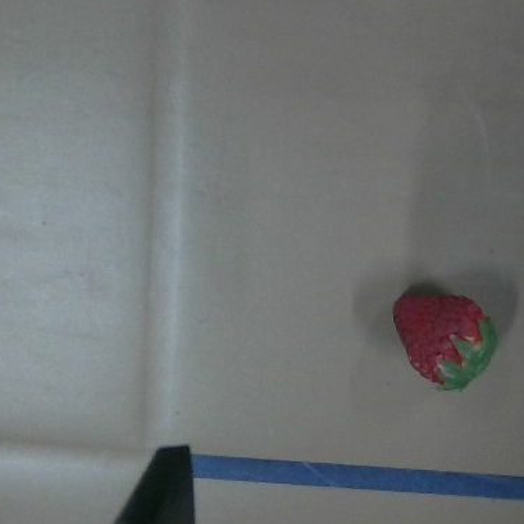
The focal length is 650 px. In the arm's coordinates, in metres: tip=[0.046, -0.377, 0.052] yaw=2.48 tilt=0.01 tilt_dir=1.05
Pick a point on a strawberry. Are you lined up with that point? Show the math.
Strawberry: at (448, 337)
Going straight down, the gripper lands at: (371, 353)
Offset right in the picture ≈ 0.025 m
Offset up in the picture ≈ 0.014 m
Picture right, in the arm's axes = (cos(yaw), sin(yaw)) = (cos(2.48), sin(2.48)) = (-0.789, 0.614)
Picture up, in the arm's axes = (-sin(yaw), cos(yaw)) = (-0.614, -0.789)
Move = offset right * picture right + offset up * picture up = 0.025 * (-0.789, 0.614) + 0.014 * (-0.614, -0.789) = (-0.028, 0.004) m
Target = tip + move = (0.046, -0.377) + (-0.028, 0.004) = (0.018, -0.373) m
Length of the move = sqrt((-0.028)^2 + 0.004^2) = 0.028 m
Lined up (within 0.02 m)? 0.028 >= 0.02, so no
